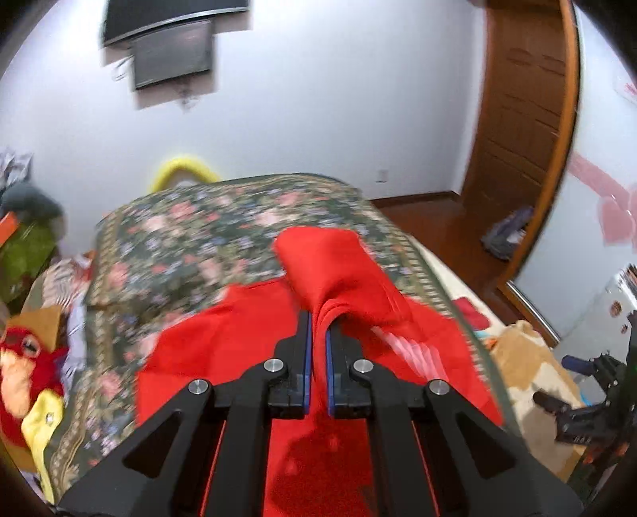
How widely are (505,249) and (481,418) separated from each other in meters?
1.659

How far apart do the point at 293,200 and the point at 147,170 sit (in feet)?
3.206

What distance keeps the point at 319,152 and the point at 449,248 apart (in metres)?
0.995

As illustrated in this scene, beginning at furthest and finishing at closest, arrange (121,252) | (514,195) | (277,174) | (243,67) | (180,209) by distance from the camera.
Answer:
(514,195)
(243,67)
(277,174)
(180,209)
(121,252)

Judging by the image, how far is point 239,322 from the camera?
31.9cm

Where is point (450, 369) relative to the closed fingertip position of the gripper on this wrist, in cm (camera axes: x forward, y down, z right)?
(14.2, 11.8, 17.9)

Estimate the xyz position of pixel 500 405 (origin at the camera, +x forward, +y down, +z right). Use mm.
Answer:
(233, 215, 264)

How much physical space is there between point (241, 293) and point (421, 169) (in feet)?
5.876

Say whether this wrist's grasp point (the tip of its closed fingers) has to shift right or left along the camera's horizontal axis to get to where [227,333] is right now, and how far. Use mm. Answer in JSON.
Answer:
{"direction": "left", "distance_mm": 127}

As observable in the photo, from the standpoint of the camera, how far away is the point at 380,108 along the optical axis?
1.277 meters

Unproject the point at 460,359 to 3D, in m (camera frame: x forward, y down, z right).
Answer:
(0.289, 0.147, 0.204)

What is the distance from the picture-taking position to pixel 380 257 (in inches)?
19.31

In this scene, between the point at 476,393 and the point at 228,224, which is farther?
the point at 228,224

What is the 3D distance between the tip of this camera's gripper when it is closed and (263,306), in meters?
0.221

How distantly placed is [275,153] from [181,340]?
1.160 meters

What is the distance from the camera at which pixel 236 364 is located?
0.283 metres

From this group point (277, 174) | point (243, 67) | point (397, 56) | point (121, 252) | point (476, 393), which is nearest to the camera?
point (476, 393)

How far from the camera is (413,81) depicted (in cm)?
121.0

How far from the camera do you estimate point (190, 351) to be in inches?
11.61

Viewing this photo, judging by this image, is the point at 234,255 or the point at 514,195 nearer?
the point at 234,255

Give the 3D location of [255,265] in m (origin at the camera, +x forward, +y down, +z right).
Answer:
(0.435, 0.013, -0.116)

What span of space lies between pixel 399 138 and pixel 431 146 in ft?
1.142

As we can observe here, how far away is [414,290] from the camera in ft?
1.488

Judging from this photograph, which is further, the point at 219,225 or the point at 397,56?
the point at 397,56

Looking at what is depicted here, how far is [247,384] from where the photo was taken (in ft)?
0.218

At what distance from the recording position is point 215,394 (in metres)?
0.064

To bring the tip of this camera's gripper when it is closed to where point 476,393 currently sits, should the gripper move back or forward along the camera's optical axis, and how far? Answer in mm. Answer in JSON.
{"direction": "forward", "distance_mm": 109}
